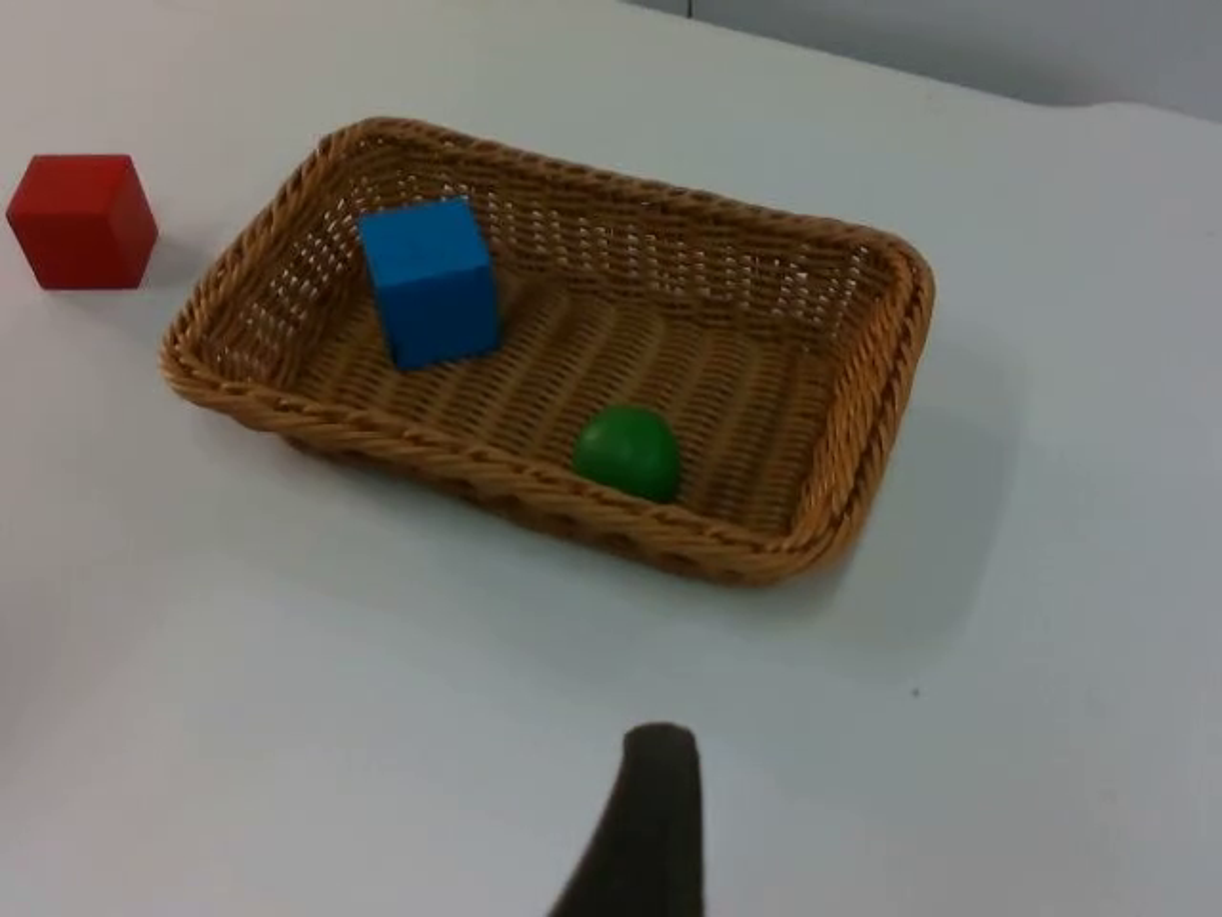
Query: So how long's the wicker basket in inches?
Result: 11.8
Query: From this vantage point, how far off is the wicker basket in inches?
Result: 18.0
